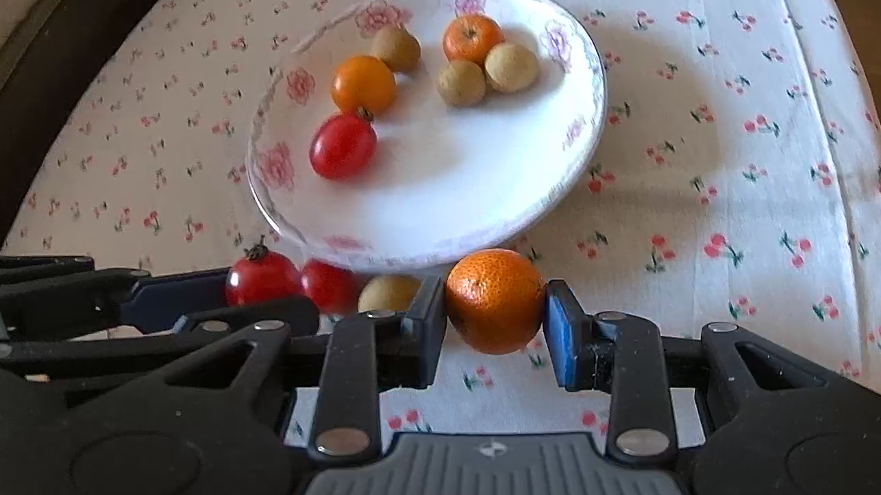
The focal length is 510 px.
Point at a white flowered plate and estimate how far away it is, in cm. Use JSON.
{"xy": [451, 183], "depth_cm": 25.3}
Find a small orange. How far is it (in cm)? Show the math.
Position in the image: (492, 291)
Opposite edges: (494, 249), (494, 354)
Apparent size = 354 - 249 = 105 px
Actual size ~ 2.9 cm
Distance = focal length * actual size / apparent size = 510 * 2.9 / 105 = 14.1 cm
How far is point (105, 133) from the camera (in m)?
0.32
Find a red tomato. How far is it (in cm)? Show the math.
Position in the image: (344, 143)
Opposite edges: (332, 179), (354, 114)
Apparent size = sqrt((354 - 332)**2 + (179 - 114)**2) = 69 px
Actual size ~ 3.5 cm
Distance = focal length * actual size / apparent size = 510 * 3.5 / 69 = 25.9 cm
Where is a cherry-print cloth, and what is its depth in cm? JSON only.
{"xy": [736, 192], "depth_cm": 22.6}
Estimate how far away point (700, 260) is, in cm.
21.5
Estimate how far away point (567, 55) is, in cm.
26.2
